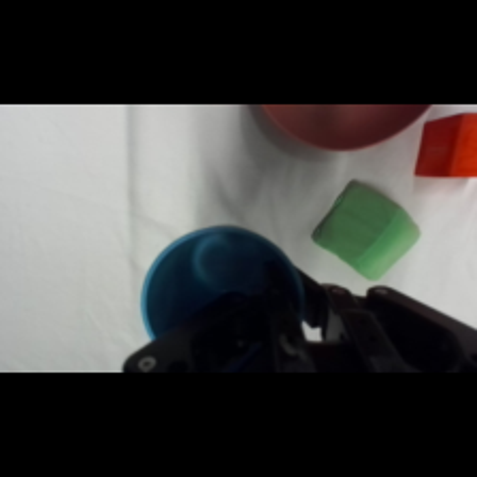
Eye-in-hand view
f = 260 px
In the picture, is moving to the green square from the centre a move away from or towards the left edge? -> away from
If this photo were flipped top-to-bottom, on which side would the pink bowl at (326, 126) appear, left or right? -> right
